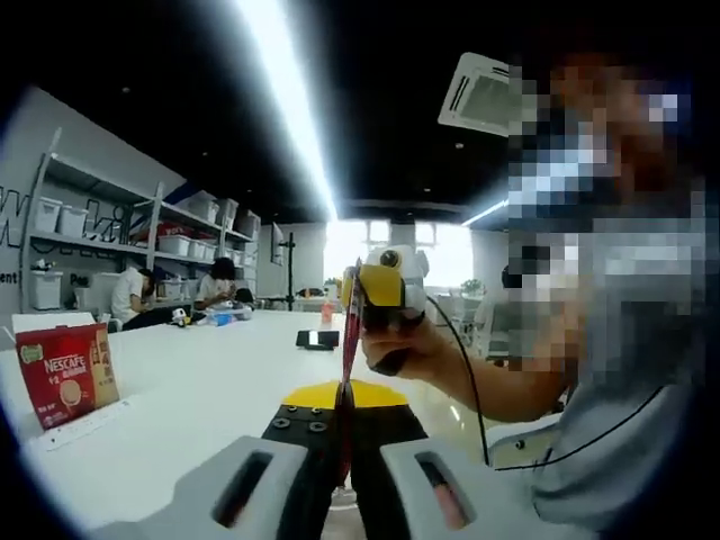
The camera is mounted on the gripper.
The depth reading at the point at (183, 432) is 0.25 m.
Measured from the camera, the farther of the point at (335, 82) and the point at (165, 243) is the point at (165, 243).
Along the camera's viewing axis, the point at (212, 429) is 0.29 m out.
